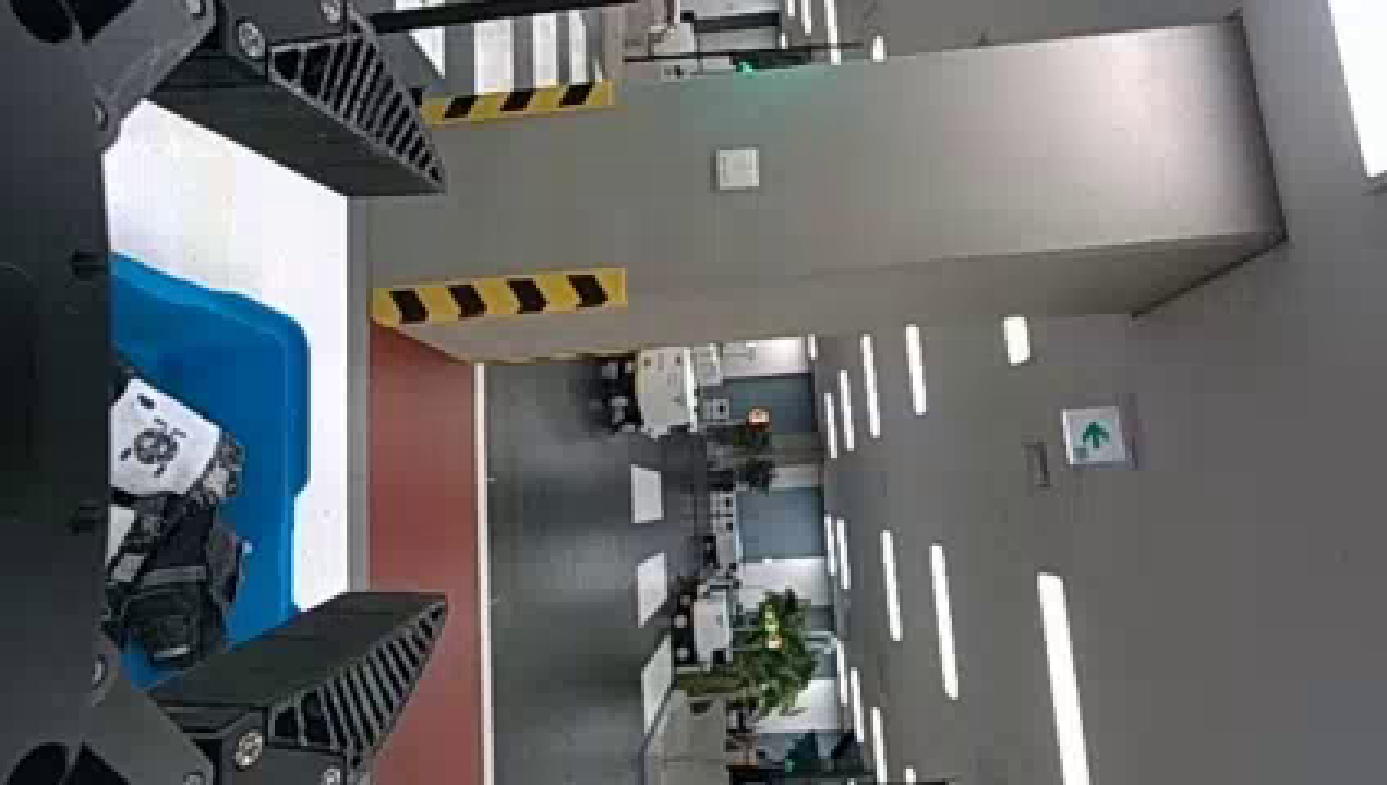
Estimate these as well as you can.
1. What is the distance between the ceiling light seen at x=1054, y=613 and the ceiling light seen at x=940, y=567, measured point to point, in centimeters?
approx 235.6 centimeters
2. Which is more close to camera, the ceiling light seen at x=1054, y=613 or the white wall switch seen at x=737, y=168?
That's the white wall switch.
